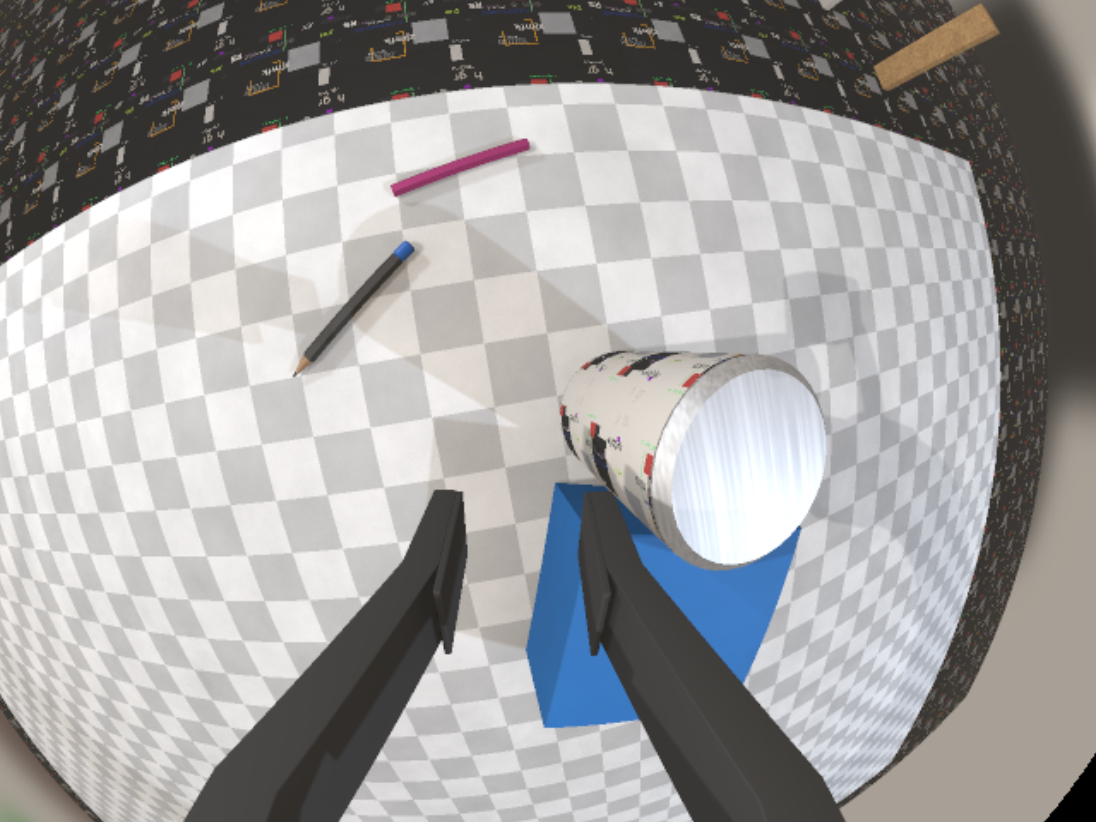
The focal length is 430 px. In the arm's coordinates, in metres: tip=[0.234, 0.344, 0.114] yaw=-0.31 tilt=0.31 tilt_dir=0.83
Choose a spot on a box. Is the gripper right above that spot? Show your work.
Box: pixel (699, 593)
Spot straight below the gripper: (494, 439)
Offset right in the picture ≈ 0.087 m
Offset up in the picture ≈ -0.061 m
Picture right, in the arm's axes = (cos(yaw), sin(yaw)) = (cos(-0.31), sin(-0.31)) = (0.952, -0.305)
Picture up, in the arm's axes = (-sin(yaw), cos(yaw)) = (0.305, 0.952)
Move = offset right × picture right + offset up × picture up = 0.087 × (0.952, -0.305) + (-0.061) × (0.305, 0.952) = (0.064, -0.085) m
New position = tip + move = (0.234, 0.344) + (0.064, -0.085) = (0.298, 0.259) m
Distance to move = √(0.064² + (-0.085)²) = 0.106 m
Lined up (within 0.02 m)? 0.106 ≥ 0.02, so no
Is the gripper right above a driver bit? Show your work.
Driver bit: pixel (459, 166)
Spot straight below the gripper: (494, 439)
Offset right in the picture ≈ -0.020 m
Offset up in the picture ≈ 0.141 m
Picture right, in the arm's axes = (cos(yaw), sin(yaw)) = (cos(-0.31), sin(-0.31)) = (0.952, -0.305)
Picture up, in the arm's axes = (-sin(yaw), cos(yaw)) = (0.305, 0.952)
Move = offset right × picture right + offset up × picture up = -0.020 × (0.952, -0.305) + 0.141 × (0.305, 0.952) = (0.024, 0.140) m
New position = tip + move = (0.234, 0.344) + (0.024, 0.140) = (0.258, 0.484) m
Distance to move = √(0.024² + 0.140²) = 0.142 m
Lined up (within 0.02 m)? 0.142 ≥ 0.02, so no
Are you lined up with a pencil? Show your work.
Pencil: pixel (355, 305)
Spot straight below the gripper: (494, 439)
Offset right in the picture ≈ -0.070 m
Offset up in the picture ≈ 0.068 m
Picture right, in the arm's axes = (cos(yaw), sin(yaw)) = (cos(-0.31), sin(-0.31)) = (0.952, -0.305)
Picture up, in the arm's axes = (-sin(yaw), cos(yaw)) = (0.305, 0.952)
Move = offset right × picture right + offset up × picture up = -0.070 × (0.952, -0.305) + 0.068 × (0.305, 0.952) = (-0.046, 0.086) m
New position = tip + move = (0.234, 0.344) + (-0.046, 0.086) = (0.188, 0.430) m
Distance to move = √((-0.046)² + 0.086²) = 0.098 m
Lined up (within 0.02 m)? 0.098 ≥ 0.02, so no
